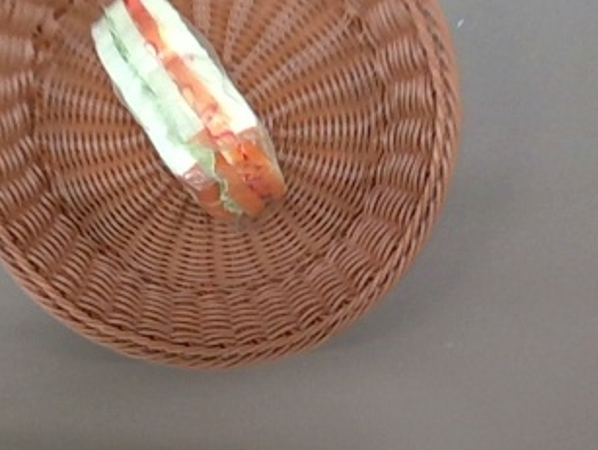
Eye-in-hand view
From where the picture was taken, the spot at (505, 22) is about 48.7 cm away.
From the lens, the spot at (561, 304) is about 53.2 cm away.
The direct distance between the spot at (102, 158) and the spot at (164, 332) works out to 11.6 cm.
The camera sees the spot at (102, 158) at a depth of 48.1 cm.
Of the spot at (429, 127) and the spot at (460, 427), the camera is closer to the spot at (429, 127).
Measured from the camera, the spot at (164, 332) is 47.7 cm away.
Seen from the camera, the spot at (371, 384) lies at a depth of 53.8 cm.
